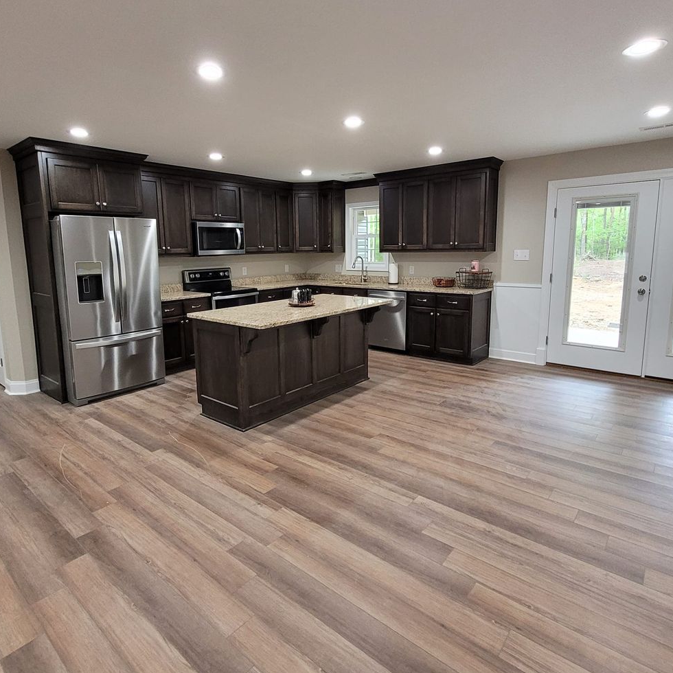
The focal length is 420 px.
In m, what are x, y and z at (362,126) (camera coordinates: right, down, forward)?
(0.21, -1.81, 3.56)

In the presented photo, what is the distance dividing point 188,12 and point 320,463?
8.72 ft

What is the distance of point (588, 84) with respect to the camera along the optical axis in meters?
2.73

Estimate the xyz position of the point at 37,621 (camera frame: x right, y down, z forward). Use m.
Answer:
(-1.22, 1.16, 1.73)

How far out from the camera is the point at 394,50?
85.2 inches

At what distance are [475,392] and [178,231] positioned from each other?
13.1ft

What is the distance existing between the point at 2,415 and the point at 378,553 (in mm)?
3668

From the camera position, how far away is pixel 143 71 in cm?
228

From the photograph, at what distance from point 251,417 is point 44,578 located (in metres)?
1.75

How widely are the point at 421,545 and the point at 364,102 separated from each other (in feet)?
9.31

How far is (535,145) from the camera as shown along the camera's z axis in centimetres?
445

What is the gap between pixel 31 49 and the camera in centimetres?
197

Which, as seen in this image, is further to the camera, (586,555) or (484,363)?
(484,363)

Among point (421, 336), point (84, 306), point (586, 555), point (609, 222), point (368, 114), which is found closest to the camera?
point (586, 555)

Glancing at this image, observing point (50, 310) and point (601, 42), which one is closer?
point (601, 42)

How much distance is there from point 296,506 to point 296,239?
16.8 ft

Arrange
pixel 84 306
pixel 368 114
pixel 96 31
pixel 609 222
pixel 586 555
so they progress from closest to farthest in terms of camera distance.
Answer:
pixel 96 31, pixel 586 555, pixel 368 114, pixel 84 306, pixel 609 222

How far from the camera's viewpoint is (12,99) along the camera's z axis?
8.54 feet

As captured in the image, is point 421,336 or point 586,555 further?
point 421,336

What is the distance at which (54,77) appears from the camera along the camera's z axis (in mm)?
2306

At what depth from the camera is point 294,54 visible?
2.17 m

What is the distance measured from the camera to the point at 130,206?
14.2 feet

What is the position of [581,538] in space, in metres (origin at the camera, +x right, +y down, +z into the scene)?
(1.24, 1.02, 2.29)
